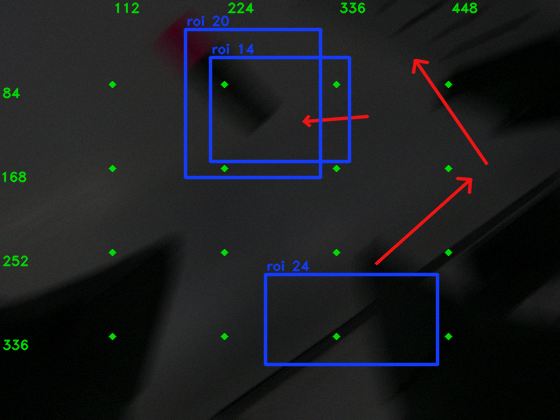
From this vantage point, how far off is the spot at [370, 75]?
35.1cm.
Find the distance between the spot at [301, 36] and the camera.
32.1cm.
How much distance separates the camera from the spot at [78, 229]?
26.1cm.
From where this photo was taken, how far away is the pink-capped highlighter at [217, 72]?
27.9cm.
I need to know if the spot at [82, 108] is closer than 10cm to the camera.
No.
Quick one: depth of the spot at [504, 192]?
43.5cm.
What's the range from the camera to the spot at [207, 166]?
29.5cm.
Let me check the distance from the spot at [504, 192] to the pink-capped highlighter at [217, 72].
38.2cm.
